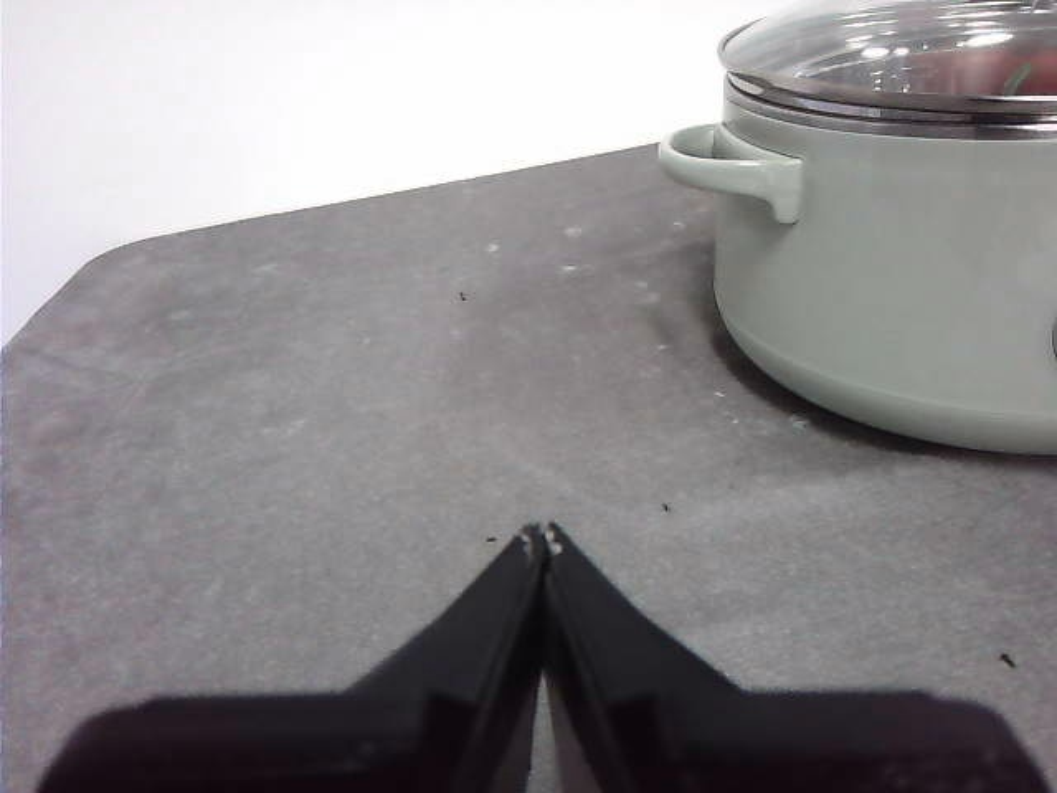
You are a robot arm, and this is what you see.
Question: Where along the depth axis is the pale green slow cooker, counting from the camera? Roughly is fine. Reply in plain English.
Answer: Seen from the camera, the pale green slow cooker lies at a depth of 25 cm.

